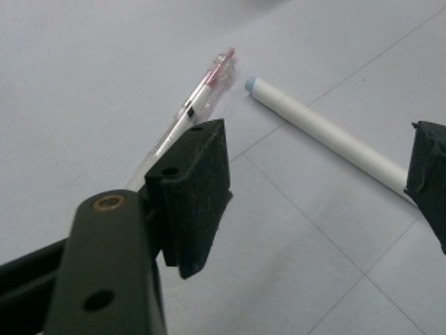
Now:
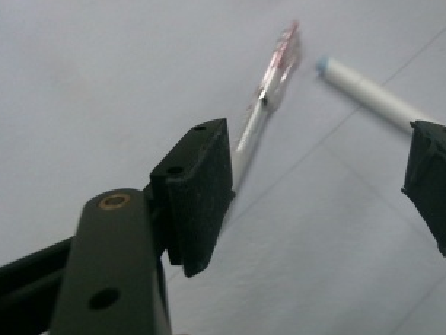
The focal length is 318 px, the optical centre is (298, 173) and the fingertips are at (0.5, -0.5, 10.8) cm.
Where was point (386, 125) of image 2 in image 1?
[308, 140]
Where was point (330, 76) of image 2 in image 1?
[255, 93]
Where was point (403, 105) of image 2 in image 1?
[325, 123]
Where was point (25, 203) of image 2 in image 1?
out of view
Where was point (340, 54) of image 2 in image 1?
[270, 79]
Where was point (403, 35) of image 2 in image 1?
[330, 66]
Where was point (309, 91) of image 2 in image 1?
[238, 108]
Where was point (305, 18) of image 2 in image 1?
[242, 48]
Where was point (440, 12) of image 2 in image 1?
[365, 50]
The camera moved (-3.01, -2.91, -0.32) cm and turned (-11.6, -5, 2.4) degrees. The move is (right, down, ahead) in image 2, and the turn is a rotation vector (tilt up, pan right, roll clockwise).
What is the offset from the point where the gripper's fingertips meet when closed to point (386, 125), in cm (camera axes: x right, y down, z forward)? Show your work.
Same point in image 1: (308, 140)
Lens distortion: small
Without the rotation = (308, 140) rotated by (11.6, 5, -2.4) degrees = (334, 71)
Parallax in y = 71 - 125 = -54 px
Pixels from centre = 71 - 173 = -102 px
Depth = (focal length * move down - pixels from centre * move ahead) / parallax = (318 * (-2.91) - (-102) * (-0.32)) / (-54) = (-925.38 - 32.64) / (-54) = -958.02 / (-54) = 17.7 cm
Right of the camera = (x - centre x) * depth / focal length = (386 - 298) * 17.7 / 318 = 4.9 cm
Down from the camera = (y - centre y) * depth / focal length = (125 - 173) * 17.7 / 318 = -2.7 cm
Offset = (right, down, depth) - fingertips = (4.9, -2.7, 17.7) - (0.5, -0.5, 10.8) = (4.4, -2.2, 6.9) cm
Between the fingers? no
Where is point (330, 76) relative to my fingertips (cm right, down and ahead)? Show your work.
Same point in image 1: (255, 93)
Lens distortion: small
Without the rotation = (255, 93) rotated by (11.6, 5, -2.4) degrees = (276, 22)
Parallax in x = 276 - 330 = -54 px
Pixels from centre = 276 - 298 = -22 px
Depth = (focal length * move right - pixels from centre * move ahead) / parallax = (318 * (-3.01) - (-22) * (-0.32)) / (-54) = (-957.18 - 7.04) / (-54) = -964.22 / (-54) = 17.9 cm
Right of the camera = (x - centre x) * depth / focal length = (330 - 298) * 17.9 / 318 = 1.8 cm
Down from the camera = (y - centre y) * depth / focal length = (76 - 173) * 17.9 / 318 = -5.5 cm
Offset = (right, down, depth) - fingertips = (1.8, -5.5, 17.9) - (0.5, -0.5, 10.8) = (1.3, -5.0, 7.1) cm
Between the fingers? no
